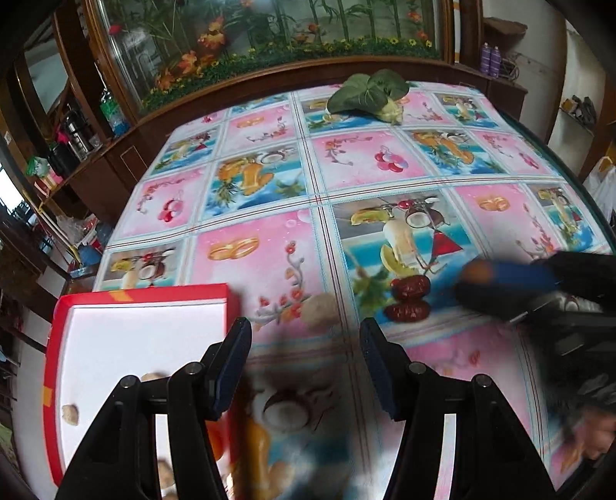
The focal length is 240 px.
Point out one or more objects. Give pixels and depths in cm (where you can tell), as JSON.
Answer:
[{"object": "white floor", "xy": [36, 397]}, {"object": "pale stalk", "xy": [390, 113], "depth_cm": 30.5}]

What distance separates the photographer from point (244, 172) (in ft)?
0.97

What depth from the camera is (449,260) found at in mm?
179

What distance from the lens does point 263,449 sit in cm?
12.2

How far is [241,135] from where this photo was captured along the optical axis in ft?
1.21

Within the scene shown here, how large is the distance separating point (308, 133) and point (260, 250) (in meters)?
0.23

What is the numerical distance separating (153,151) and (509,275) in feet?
5.04

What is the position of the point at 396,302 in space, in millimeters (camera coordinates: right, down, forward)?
(69, 32, 169)

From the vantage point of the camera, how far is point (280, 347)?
0.539 ft

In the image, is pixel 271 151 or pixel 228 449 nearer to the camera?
pixel 228 449

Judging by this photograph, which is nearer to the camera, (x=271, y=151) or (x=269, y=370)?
(x=269, y=370)

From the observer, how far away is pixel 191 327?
17.6 centimetres

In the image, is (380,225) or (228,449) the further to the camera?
(380,225)

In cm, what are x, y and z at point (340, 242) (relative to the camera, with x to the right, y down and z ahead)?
(3.1, -1.6, 20.8)

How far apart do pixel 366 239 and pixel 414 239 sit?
0.04 metres

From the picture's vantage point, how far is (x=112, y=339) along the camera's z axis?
0.17 meters

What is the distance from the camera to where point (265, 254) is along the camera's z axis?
213 millimetres

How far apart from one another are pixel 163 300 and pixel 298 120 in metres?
0.36
